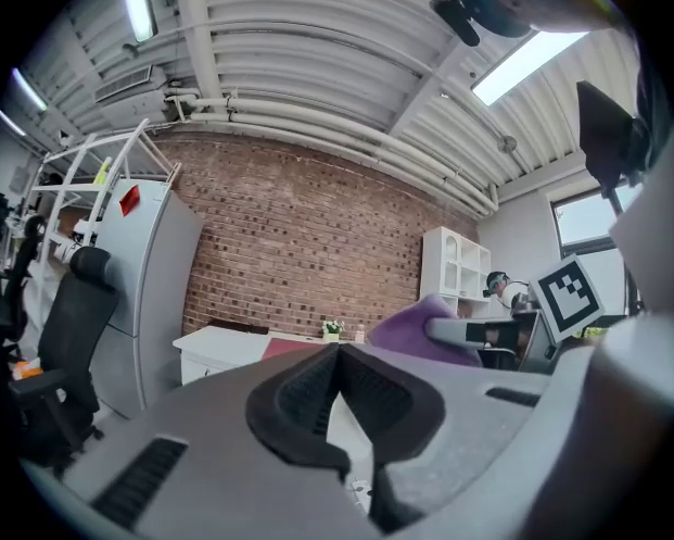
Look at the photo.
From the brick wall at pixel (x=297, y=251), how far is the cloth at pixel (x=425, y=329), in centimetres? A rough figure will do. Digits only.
128
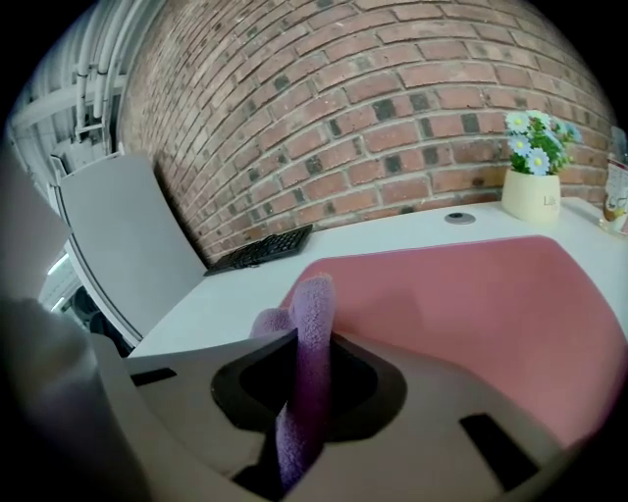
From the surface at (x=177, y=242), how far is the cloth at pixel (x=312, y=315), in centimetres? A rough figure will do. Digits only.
88
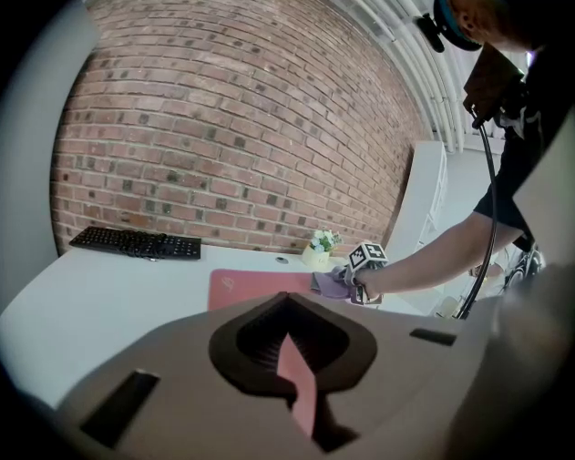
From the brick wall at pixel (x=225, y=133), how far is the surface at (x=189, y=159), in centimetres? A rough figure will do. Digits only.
15
